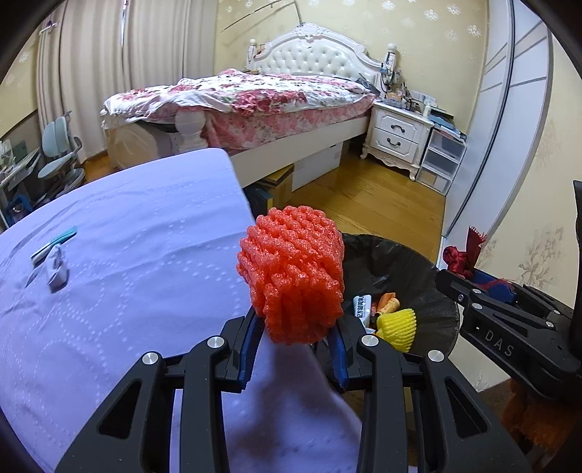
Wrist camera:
Between the white printed wrapper at x=361, y=305 and the purple cloth at x=127, y=254, the one more in the foreground is the purple cloth.
The distance of the white printed wrapper at x=361, y=305 from the purple cloth at x=127, y=254 is about 13.9 inches.
The additional distance from the camera to the surface at x=344, y=58, beyond the ribbon at x=461, y=265, is 56.6 inches.
The estimated depth of the surface at x=155, y=233 from the camera is 7.7 inches.
